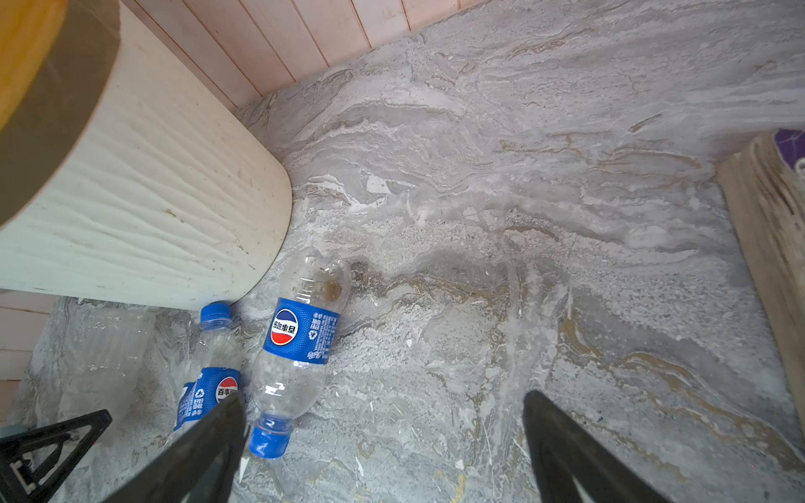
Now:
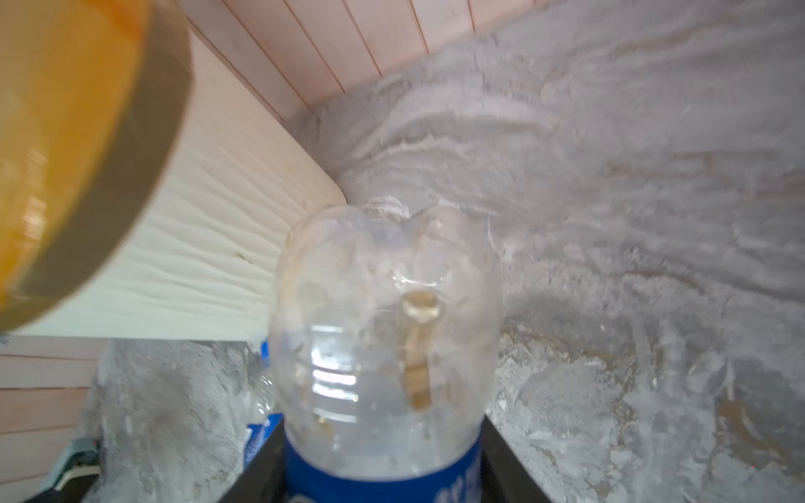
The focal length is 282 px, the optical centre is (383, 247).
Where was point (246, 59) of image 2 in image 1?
[196, 44]
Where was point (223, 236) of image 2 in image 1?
[151, 191]
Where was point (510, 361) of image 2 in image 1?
[416, 307]
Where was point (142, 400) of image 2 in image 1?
[81, 382]
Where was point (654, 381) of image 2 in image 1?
[520, 311]
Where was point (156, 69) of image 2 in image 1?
[80, 31]
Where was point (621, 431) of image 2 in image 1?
[494, 353]
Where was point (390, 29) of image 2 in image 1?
[334, 24]
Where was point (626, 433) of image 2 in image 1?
[498, 353]
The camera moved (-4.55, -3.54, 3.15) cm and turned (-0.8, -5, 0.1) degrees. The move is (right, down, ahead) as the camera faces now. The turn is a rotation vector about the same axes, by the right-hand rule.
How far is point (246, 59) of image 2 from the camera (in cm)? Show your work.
Same point in image 1: (196, 44)
Lens distortion: small, but non-square pixels can throw off triangulation
Depth by eye ≈ 43.8 cm
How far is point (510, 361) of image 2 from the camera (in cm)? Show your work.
Same point in image 1: (416, 307)
Lens distortion: small
With the camera's turn undone = (416, 307) rotated by (0.8, 5, -0.1) degrees = (441, 304)
Shift in x = 441 − 510 = -69 px
Pixels from centre = 441 − 383 = 58 px
Depth = (focal length × move right − pixels from centre × move ahead) / shift = (282 × (-4.55) − 58 × 3.15) / (-69) = (-1283.1 − 182.7) / (-69) = -1465.8 / (-69) = 21.2 cm
